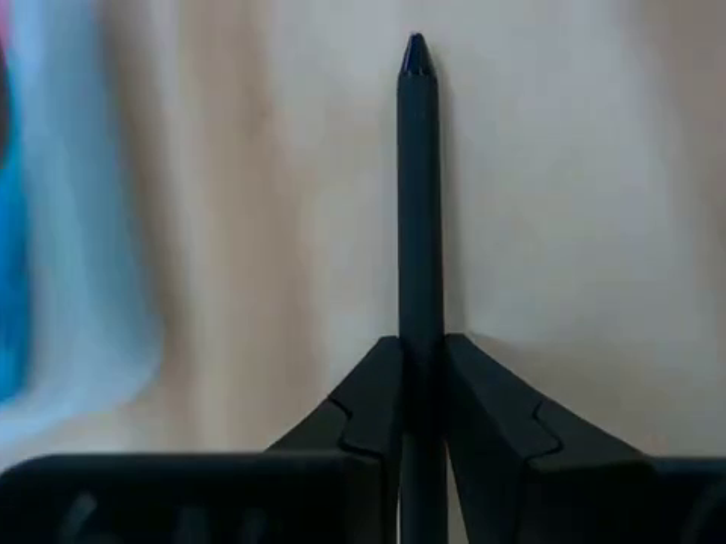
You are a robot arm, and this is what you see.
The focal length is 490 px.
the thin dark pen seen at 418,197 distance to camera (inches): 4.2
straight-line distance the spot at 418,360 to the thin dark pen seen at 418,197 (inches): 1.4
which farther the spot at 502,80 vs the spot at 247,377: spot at 247,377
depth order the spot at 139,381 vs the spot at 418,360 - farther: spot at 139,381
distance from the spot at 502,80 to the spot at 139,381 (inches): 5.1
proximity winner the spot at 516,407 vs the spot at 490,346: spot at 516,407
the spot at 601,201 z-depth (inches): 3.8
